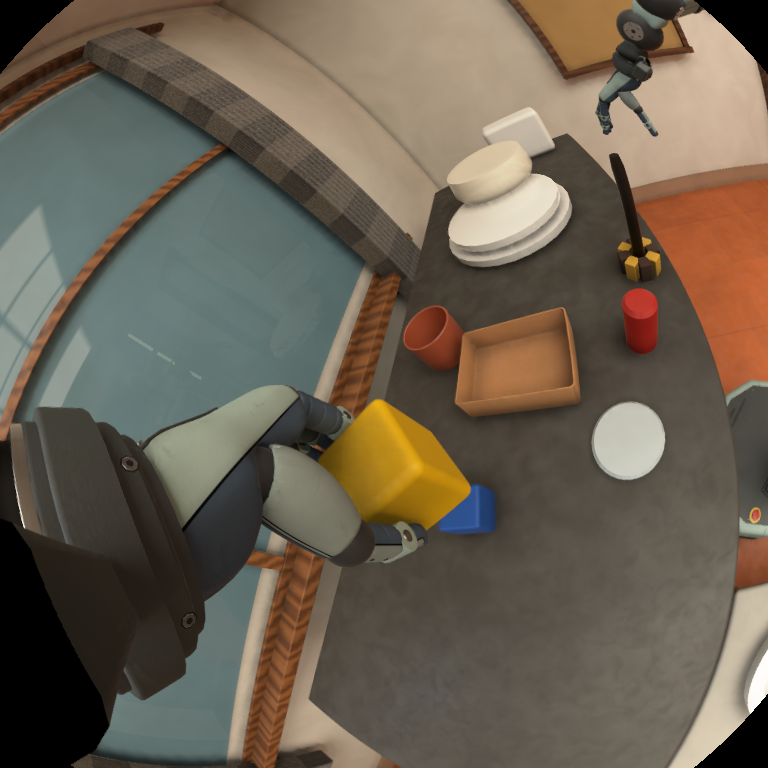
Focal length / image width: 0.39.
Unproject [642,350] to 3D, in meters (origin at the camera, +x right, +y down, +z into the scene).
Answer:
(0.389, -0.050, 0.326)

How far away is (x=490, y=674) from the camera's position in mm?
254

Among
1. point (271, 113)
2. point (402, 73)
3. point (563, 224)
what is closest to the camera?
point (563, 224)

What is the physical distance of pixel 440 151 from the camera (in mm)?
1474

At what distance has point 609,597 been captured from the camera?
0.729ft

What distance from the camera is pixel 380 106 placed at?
1.256m

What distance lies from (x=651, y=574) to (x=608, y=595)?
0.199 ft

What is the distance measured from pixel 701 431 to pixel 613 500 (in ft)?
0.523

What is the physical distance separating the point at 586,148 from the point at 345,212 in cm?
165.3

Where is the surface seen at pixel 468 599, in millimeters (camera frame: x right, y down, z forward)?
(125, 319, 348)

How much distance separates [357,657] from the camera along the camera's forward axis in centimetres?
39.0

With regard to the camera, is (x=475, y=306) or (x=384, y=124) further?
(x=384, y=124)

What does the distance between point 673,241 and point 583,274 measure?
1.519 meters

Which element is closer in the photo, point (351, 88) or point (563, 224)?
point (563, 224)

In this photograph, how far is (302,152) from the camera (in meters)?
0.742

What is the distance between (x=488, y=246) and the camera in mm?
620

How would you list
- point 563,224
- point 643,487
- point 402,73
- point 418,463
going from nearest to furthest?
point 418,463
point 643,487
point 563,224
point 402,73

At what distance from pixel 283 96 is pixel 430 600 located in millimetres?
1794

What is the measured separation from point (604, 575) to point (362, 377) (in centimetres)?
72.0

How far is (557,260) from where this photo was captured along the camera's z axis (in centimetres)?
52.8

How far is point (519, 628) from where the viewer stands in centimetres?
27.5

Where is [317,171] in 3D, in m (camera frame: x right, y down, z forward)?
(-0.217, -0.692, 0.781)

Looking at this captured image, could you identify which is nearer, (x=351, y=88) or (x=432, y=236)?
(x=432, y=236)
